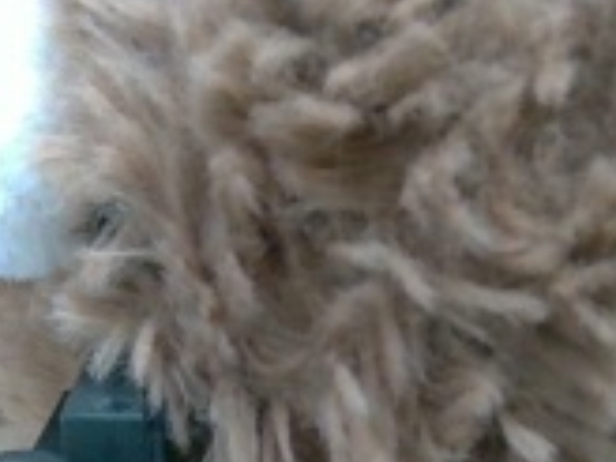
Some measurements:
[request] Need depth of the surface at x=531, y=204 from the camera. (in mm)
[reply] 67 mm
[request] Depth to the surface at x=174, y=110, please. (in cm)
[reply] 7.3 cm
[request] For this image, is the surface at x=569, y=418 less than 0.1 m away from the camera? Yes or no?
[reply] yes
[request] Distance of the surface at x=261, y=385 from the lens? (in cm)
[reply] 7.2 cm
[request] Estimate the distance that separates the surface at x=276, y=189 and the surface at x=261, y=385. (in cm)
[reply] 1.7 cm
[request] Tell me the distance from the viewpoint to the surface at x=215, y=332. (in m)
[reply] 0.071 m
